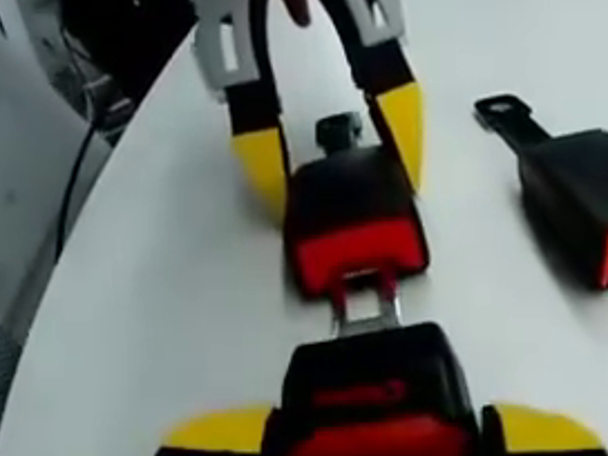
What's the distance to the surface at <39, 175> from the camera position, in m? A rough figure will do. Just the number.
0.31
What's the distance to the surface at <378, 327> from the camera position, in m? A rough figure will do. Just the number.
0.15
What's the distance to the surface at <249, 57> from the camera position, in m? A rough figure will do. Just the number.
0.20
